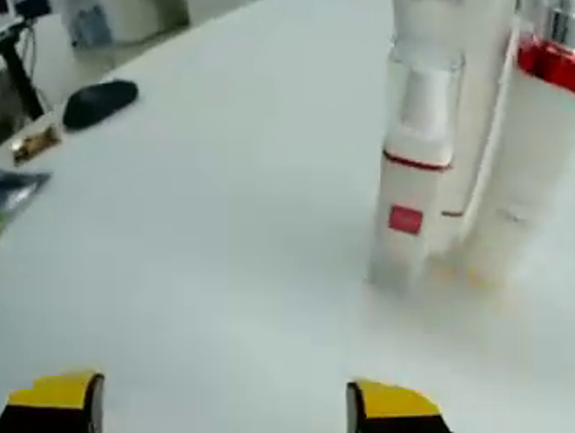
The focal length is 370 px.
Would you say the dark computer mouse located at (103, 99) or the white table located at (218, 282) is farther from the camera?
dark computer mouse
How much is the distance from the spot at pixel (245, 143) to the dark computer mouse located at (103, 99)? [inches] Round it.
8
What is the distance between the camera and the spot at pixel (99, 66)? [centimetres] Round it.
265
